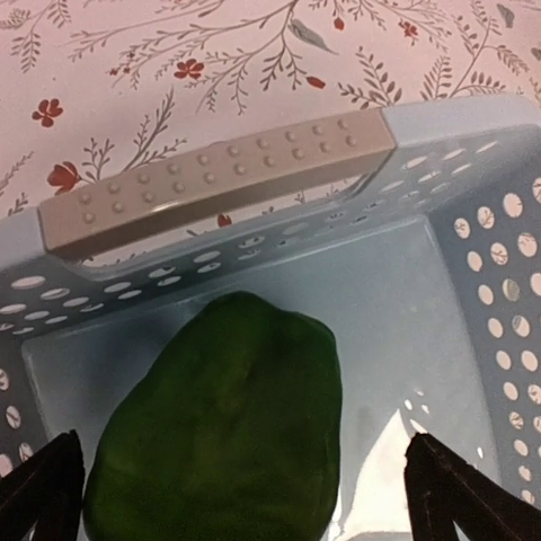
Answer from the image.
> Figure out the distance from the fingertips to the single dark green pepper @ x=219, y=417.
It's 1.8 centimeters.
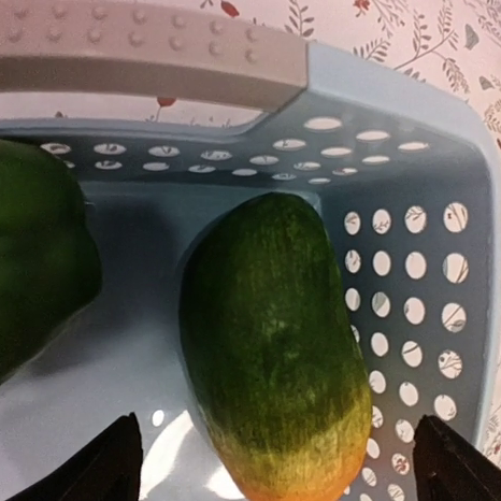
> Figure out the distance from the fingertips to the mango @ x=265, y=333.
It's 3.1 centimeters.
